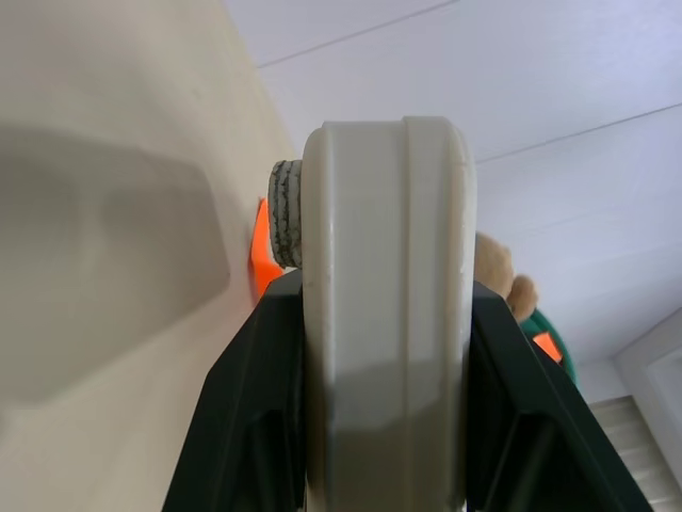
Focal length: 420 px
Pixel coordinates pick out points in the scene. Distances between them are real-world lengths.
The direct distance between point x=403, y=258 and point x=340, y=242 works out to 10 mm.
The camera's distance to point x=244, y=284 comes out to 261 mm.
A straight line from point x=351, y=352 to point x=217, y=368 would be 20 mm long.
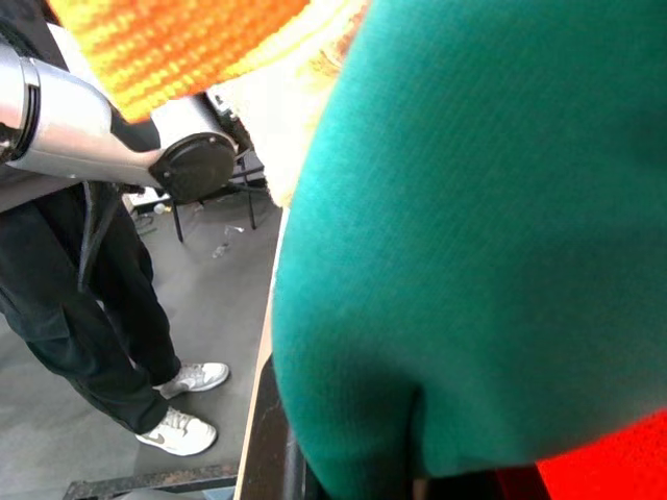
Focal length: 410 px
The direct distance between point x=199, y=407 and point x=167, y=131 works out to 1125 mm.
The camera's distance to point x=534, y=475 comes out to 65 mm.
A straight line from point x=534, y=475 to point x=607, y=395 would be 17 mm long.
